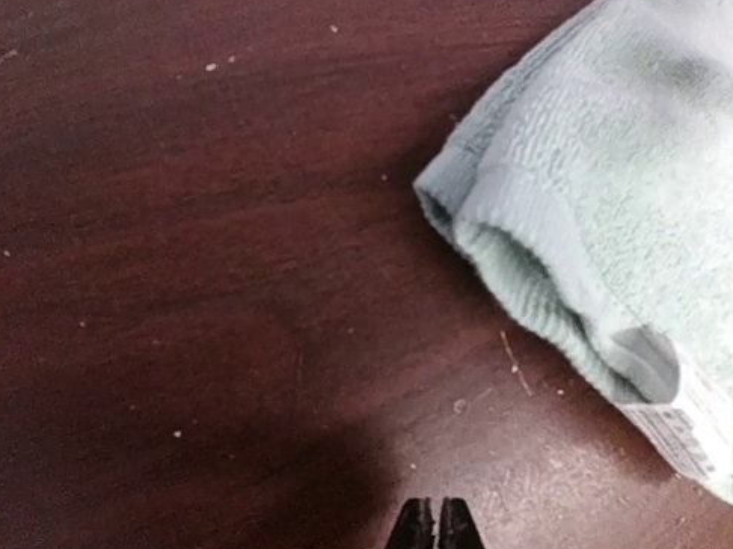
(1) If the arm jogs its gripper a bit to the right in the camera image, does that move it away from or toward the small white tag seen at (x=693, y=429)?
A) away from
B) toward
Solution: B) toward
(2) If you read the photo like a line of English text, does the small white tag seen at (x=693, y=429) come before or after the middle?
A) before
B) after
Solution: B) after
